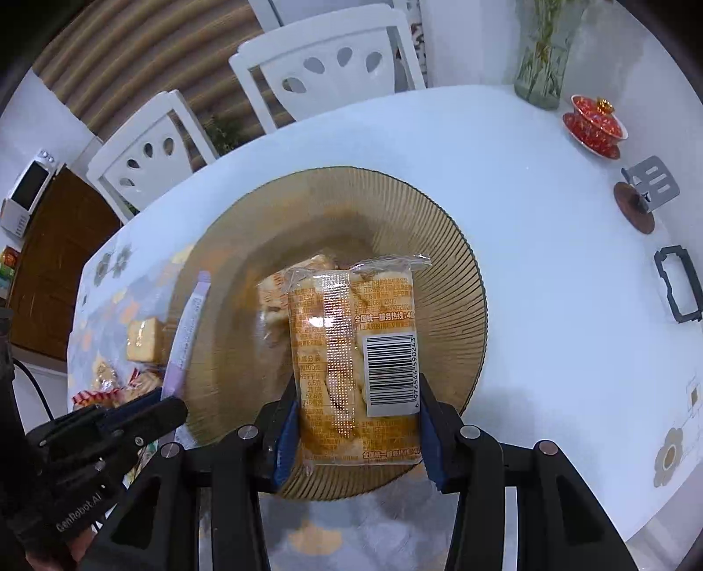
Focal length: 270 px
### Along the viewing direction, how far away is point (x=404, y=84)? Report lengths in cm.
43.4cm from the camera.

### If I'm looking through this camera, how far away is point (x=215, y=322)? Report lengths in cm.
25.5cm.

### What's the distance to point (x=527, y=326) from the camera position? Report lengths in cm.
Estimated at 21.9cm.

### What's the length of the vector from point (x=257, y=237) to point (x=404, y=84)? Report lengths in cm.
Around 49.9cm, point to point.

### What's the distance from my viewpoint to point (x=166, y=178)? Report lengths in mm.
The depth is 521mm.

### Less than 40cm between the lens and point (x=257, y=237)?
yes

